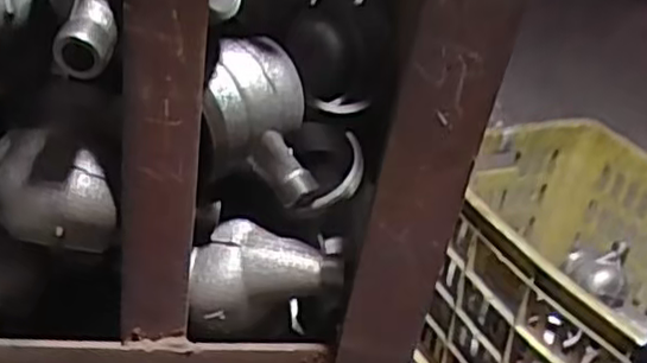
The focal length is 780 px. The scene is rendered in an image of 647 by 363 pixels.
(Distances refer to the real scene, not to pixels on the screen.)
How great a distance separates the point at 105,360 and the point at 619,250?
0.98 metres

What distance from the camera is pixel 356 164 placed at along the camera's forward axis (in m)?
0.50

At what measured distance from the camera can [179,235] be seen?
0.43 metres

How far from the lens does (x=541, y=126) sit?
1.26m

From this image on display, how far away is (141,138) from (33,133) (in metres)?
0.06

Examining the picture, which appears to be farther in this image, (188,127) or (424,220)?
(424,220)

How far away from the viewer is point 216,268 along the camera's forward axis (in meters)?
0.46

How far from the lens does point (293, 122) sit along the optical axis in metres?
0.47

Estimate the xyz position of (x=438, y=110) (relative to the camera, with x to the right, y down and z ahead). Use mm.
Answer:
(57, -35, 401)

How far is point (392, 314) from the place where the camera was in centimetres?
47.3

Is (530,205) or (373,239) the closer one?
(373,239)

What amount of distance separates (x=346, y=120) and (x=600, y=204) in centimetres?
90.6

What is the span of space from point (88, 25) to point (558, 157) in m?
1.07

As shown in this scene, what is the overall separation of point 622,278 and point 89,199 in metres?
1.01

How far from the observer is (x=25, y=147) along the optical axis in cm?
40.5

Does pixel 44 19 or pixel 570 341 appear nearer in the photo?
pixel 44 19

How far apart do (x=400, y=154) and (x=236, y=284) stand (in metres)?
0.13

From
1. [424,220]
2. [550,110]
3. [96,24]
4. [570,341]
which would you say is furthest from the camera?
[550,110]

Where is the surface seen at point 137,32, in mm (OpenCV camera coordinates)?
(-88, -70, 365)

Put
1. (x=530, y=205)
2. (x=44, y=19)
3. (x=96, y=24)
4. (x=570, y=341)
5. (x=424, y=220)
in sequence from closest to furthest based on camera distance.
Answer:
(x=96, y=24) → (x=44, y=19) → (x=424, y=220) → (x=570, y=341) → (x=530, y=205)

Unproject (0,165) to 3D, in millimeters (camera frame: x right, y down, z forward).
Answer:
(-175, -9, 408)

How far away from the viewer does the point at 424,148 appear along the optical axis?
41.2cm

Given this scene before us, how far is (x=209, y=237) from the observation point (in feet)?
1.54
